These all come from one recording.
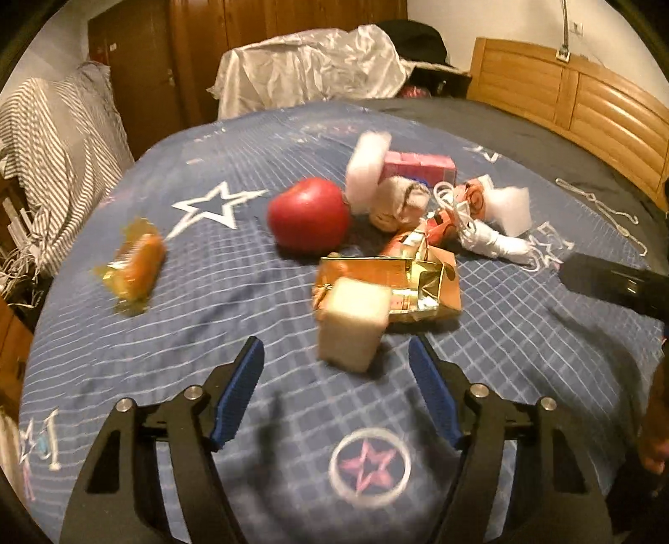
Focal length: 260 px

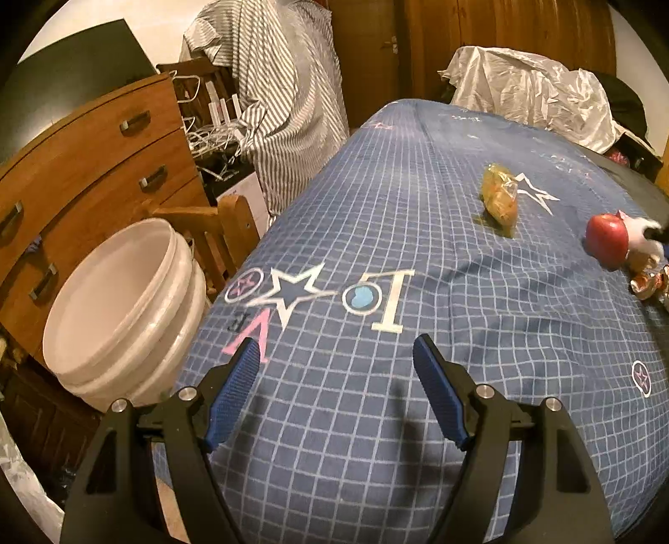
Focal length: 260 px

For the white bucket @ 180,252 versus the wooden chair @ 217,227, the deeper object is the wooden chair.
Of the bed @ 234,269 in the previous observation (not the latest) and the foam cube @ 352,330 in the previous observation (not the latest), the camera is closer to the foam cube.
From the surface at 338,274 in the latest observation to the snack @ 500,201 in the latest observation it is twenty centimetres.
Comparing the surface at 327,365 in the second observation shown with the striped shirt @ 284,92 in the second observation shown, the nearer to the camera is the surface at 327,365 in the second observation shown.
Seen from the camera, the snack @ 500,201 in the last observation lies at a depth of twenty-four centimetres.
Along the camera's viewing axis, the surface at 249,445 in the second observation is eleven centimetres out.
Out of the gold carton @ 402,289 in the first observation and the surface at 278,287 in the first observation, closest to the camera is the gold carton @ 402,289 in the first observation.
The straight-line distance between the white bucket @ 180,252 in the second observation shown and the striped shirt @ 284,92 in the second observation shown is one hundred thirteen centimetres.
